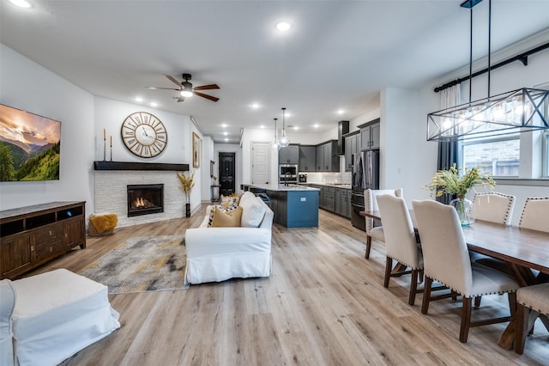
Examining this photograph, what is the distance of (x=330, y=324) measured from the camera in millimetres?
2000

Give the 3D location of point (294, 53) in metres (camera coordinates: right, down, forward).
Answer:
(0.28, -1.80, 3.30)

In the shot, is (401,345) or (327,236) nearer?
(401,345)

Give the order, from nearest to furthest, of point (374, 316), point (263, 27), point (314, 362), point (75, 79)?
point (314, 362) < point (374, 316) < point (263, 27) < point (75, 79)

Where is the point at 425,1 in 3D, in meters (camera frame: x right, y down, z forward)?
(1.47, -1.78, 2.32)

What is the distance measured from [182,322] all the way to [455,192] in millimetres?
2870

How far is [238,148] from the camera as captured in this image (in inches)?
486

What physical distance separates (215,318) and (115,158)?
16.2 feet

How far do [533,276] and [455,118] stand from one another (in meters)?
1.49

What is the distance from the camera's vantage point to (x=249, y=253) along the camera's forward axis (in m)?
2.76

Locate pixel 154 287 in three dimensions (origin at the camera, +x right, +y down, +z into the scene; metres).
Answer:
(-1.32, 1.15, 2.61)

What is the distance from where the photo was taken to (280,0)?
2295 mm

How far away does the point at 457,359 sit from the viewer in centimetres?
162

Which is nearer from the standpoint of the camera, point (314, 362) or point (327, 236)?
point (314, 362)

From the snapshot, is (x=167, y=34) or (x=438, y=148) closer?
(x=167, y=34)

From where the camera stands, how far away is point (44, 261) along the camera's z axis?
3.13m

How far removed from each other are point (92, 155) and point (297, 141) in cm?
654

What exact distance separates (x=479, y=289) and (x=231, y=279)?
2330 mm

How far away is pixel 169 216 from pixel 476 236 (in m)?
6.32

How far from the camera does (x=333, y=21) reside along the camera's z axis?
2613mm

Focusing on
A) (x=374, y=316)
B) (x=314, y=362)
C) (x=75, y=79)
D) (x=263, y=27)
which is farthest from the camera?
(x=75, y=79)

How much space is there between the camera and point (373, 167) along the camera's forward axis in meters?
4.98

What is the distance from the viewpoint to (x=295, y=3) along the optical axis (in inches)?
92.4
